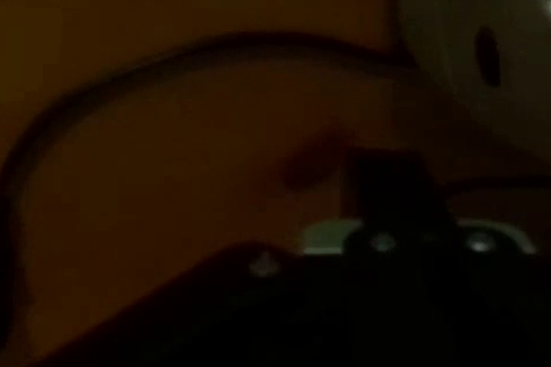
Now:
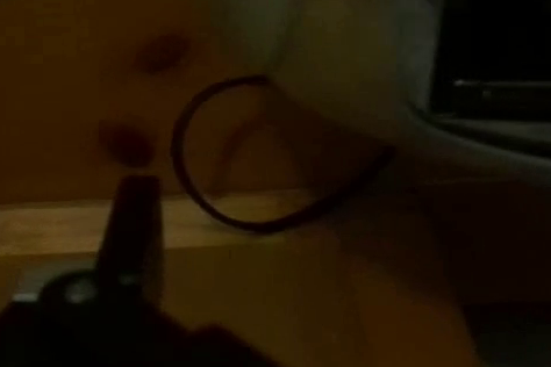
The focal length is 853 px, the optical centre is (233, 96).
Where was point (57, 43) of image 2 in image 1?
[176, 165]
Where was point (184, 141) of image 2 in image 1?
hidden
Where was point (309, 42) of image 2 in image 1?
out of view
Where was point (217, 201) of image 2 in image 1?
hidden
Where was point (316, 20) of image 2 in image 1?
out of view
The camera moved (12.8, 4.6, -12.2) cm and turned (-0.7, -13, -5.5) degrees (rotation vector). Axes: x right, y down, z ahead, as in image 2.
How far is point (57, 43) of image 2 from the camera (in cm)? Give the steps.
Match in image 1: (176, 165)
Lens distortion: small
With the camera's turn undone = (176, 165) rotated by (0.7, 13, 5.5) degrees = (365, 159)
Shift in x = 365 - 57 = 308 px
Pixels from centre = 365 - 233 = 132 px
Depth = (focal length * move right - pixels from centre * move ahead) / shift = (853 * 12.8 - 132 * (-12.2)) / 308 = (10918.4 - (-1610.4)) / 308 = 12528.8 / 308 = 40.7 cm
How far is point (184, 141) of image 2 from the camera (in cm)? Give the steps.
Match in image 1: hidden, so can't triangulate
Depth by eye ~ 43.2 cm
